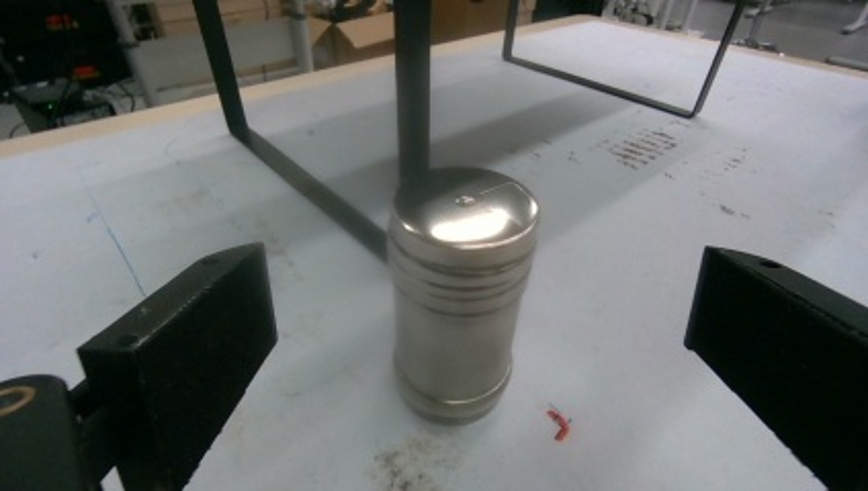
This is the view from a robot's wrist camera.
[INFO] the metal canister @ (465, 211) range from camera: 5 inches
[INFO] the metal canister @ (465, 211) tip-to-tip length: 3 inches
